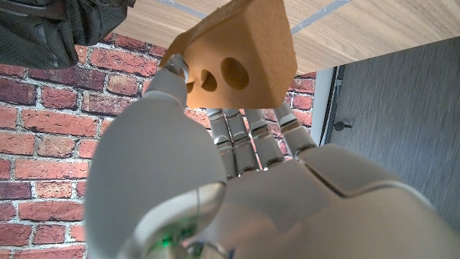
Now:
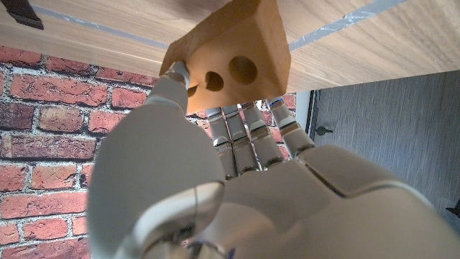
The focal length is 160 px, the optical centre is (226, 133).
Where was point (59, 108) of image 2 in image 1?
[121, 76]
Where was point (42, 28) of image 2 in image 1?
[132, 6]
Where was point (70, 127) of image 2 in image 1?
[129, 92]
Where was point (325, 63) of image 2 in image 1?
[341, 34]
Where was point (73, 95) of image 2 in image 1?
[132, 66]
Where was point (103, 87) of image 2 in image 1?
[153, 61]
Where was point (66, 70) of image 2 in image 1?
[128, 46]
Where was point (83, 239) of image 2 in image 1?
hidden
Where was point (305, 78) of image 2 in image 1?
[325, 52]
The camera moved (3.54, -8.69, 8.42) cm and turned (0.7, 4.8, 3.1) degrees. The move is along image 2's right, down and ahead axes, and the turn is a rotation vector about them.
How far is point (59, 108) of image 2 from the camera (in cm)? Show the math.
Match in image 1: (121, 76)
Lens distortion: small, but non-square pixels can throw off triangulation
Depth by eye ≈ 40.8 cm
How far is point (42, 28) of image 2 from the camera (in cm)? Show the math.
Match in image 1: (132, 6)
Lens distortion: small, but non-square pixels can throw off triangulation
Depth by eye ≈ 24.0 cm
